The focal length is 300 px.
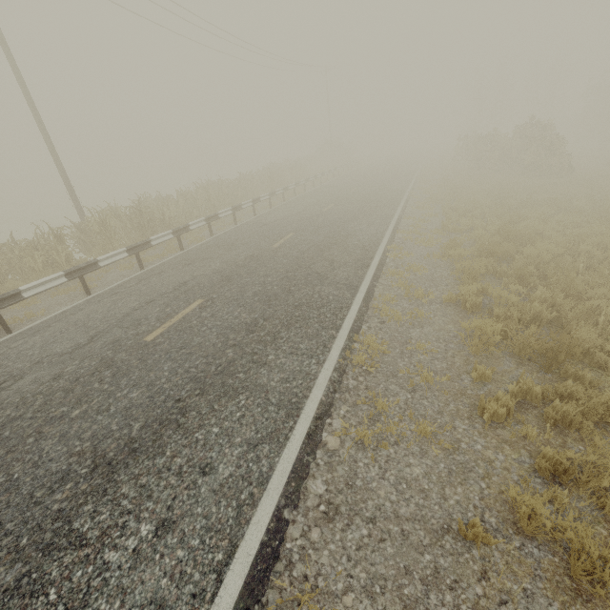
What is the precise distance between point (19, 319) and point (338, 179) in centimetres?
2494

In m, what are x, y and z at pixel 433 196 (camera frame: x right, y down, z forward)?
(6.89, -5.81, 16.39)

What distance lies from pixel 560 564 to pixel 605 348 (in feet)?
11.5

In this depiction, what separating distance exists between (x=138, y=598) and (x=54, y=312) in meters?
7.96

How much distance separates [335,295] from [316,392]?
3109mm

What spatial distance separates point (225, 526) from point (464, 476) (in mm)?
2641

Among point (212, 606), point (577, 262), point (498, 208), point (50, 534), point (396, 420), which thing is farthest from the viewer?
point (498, 208)

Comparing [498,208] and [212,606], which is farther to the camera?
[498,208]

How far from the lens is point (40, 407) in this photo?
4.57 metres

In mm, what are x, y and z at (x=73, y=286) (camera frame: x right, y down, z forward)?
(-7377, -593, 9734)

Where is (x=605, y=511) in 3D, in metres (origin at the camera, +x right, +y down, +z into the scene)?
(2.96, 2.03, 3.00)

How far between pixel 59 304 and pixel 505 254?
41.9 feet

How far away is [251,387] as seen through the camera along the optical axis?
4.68m

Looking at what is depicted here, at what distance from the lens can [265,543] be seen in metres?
2.91

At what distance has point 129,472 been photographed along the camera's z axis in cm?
355

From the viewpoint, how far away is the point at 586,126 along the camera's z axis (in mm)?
35000

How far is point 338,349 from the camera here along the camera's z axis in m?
5.45

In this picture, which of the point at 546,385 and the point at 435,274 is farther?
the point at 435,274

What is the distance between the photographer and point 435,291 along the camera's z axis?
293 inches

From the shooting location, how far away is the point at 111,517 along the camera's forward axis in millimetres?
3133

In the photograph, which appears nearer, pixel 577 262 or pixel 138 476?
pixel 138 476

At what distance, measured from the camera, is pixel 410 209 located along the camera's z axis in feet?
50.5

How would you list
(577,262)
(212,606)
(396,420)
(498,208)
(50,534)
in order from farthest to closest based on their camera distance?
1. (498,208)
2. (577,262)
3. (396,420)
4. (50,534)
5. (212,606)
